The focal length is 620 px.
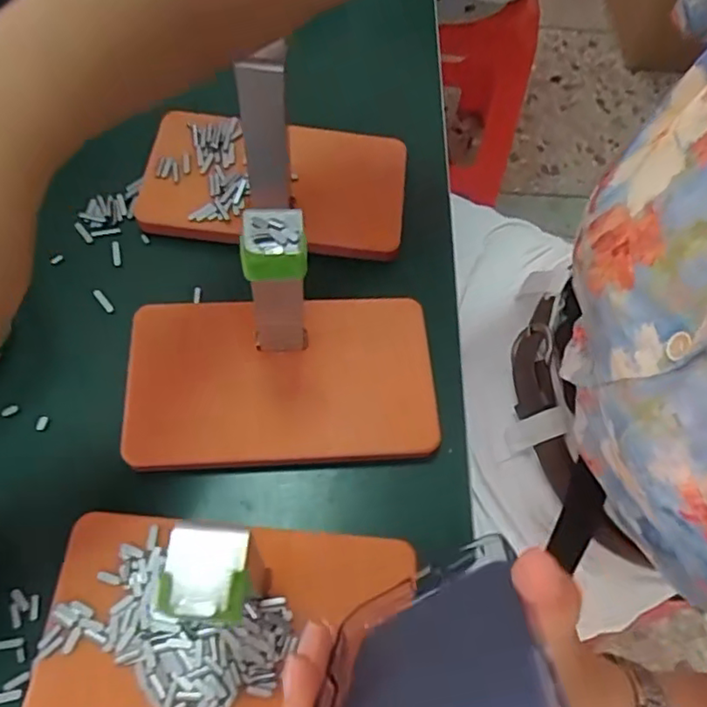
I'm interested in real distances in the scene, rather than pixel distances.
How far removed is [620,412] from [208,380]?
217mm

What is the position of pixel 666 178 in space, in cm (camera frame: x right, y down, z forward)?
(12.4, -6.9, 24.4)

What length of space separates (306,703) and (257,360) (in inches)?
7.66

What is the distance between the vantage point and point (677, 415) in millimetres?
239

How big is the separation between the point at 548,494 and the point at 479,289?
236mm

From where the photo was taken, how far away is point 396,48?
1.393ft

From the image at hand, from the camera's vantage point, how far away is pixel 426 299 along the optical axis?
0.387 metres

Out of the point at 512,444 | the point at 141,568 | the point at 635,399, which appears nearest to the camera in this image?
the point at 635,399

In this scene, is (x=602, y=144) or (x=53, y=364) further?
(x=602, y=144)

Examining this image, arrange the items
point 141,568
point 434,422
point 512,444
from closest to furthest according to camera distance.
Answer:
point 141,568, point 434,422, point 512,444

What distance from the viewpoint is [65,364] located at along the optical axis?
36.5cm

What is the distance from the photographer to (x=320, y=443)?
1.124ft

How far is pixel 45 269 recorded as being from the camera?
15.35 inches

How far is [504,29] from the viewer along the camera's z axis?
1203mm

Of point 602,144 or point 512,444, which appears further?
point 602,144

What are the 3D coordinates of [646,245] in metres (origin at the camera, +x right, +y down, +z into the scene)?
(0.120, -0.044, 0.252)

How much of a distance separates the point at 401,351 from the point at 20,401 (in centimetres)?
22.2

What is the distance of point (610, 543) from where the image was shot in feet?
1.333

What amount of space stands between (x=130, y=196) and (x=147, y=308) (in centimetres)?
9.9

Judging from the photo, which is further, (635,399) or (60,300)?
(60,300)

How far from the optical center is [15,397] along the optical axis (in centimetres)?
35.1

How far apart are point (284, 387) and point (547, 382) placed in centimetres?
18.3

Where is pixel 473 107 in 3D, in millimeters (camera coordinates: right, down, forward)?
(270, -554, 1388)
